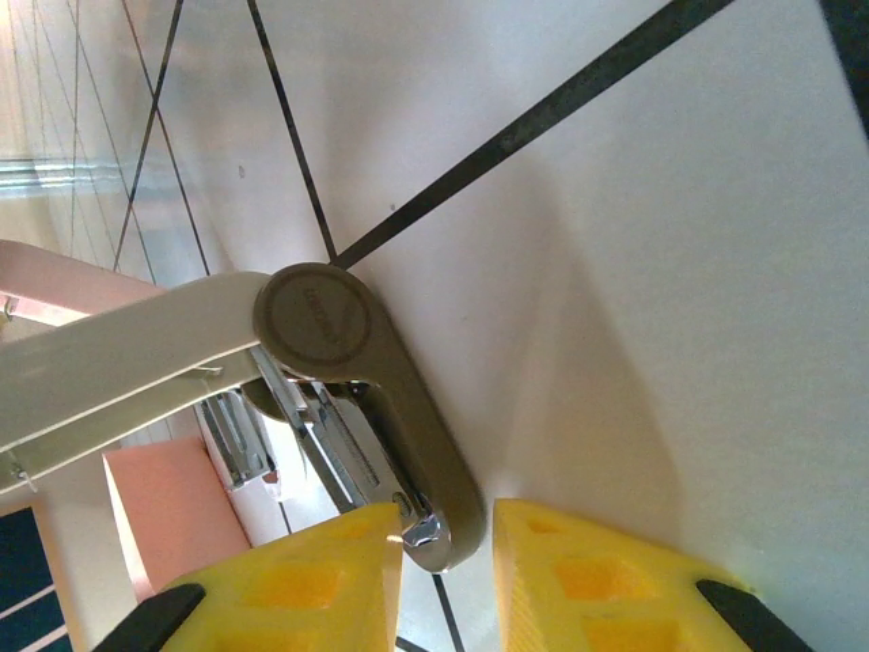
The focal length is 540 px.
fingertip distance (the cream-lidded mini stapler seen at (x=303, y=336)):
4.3 cm
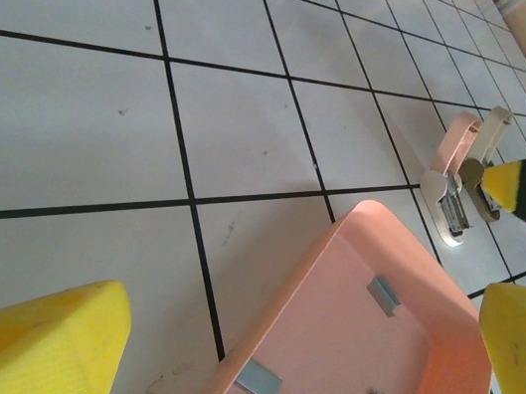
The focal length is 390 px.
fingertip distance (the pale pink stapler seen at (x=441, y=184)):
27.2 cm
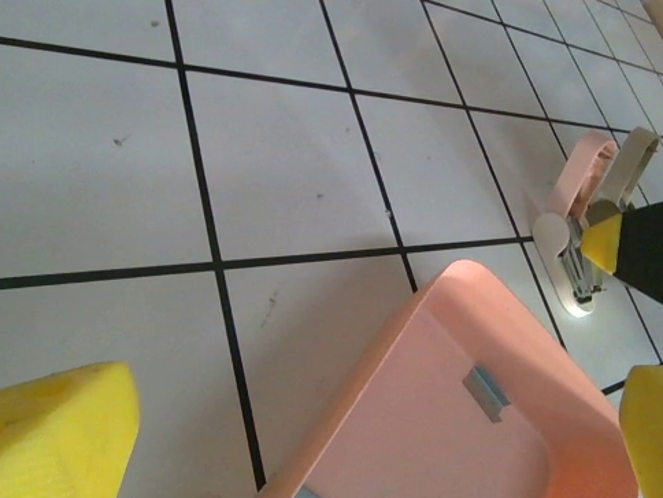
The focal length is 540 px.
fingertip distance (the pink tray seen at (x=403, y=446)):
15.2 cm
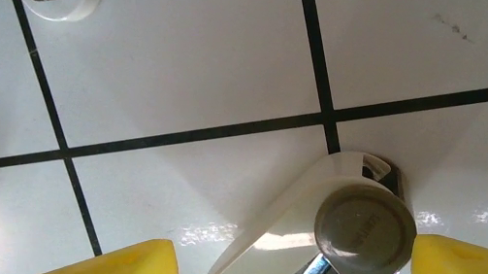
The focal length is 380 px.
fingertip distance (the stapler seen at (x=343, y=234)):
2.0 cm
